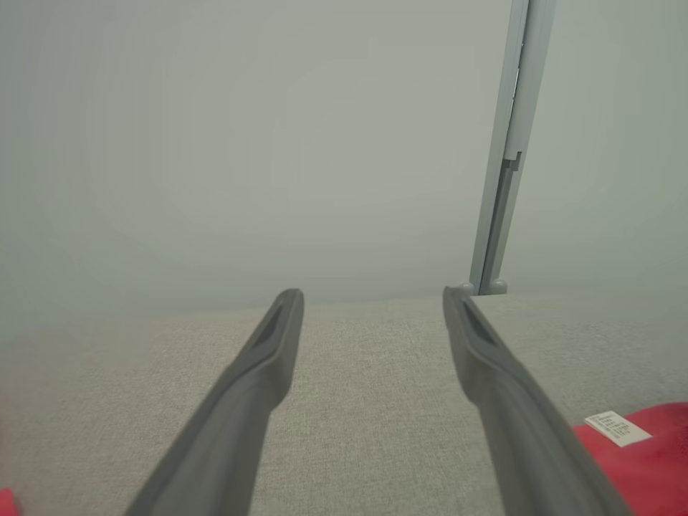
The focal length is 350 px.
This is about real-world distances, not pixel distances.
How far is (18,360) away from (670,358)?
1.949 feet

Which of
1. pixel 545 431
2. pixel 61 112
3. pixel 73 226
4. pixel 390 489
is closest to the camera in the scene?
pixel 545 431

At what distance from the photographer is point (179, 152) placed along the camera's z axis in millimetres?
575

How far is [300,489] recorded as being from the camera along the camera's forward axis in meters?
0.194

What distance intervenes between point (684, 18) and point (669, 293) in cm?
51.5

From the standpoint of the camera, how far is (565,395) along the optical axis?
24.4 cm

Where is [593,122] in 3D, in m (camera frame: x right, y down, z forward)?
(0.459, -0.251, 0.607)

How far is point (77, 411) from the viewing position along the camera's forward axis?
0.261 m

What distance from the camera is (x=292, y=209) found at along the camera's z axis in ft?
2.045

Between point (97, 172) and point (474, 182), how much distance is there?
62.4cm

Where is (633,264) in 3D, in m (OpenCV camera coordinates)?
(0.659, 0.012, 0.730)

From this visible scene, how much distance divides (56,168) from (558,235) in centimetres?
89.5

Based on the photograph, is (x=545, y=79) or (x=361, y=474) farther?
(x=545, y=79)

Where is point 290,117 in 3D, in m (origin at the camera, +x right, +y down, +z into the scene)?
(-0.082, -0.221, 0.569)

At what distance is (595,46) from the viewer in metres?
0.558

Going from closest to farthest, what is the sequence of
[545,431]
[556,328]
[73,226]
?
[545,431], [556,328], [73,226]

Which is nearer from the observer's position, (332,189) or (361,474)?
(361,474)

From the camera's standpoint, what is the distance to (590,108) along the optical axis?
0.597 metres

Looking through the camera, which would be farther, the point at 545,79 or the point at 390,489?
the point at 545,79

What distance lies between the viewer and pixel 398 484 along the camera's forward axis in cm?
19.1

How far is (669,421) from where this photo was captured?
194 mm

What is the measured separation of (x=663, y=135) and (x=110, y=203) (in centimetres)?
100.5

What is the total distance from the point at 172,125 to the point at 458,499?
597 mm
